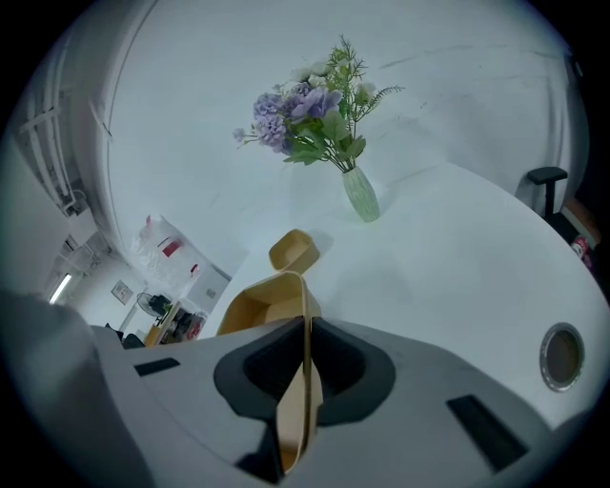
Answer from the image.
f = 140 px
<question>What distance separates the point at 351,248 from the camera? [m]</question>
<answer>Maybe 0.303 m.</answer>
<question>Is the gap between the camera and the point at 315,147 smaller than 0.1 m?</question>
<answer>no</answer>
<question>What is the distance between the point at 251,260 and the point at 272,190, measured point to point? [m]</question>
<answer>Around 0.330 m, point to point.</answer>
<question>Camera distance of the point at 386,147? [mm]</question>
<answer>About 324 mm from the camera.</answer>
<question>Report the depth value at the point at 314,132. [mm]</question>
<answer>Estimated at 185 mm.</answer>
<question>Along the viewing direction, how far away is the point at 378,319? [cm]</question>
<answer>I'd say 16.9 cm.</answer>
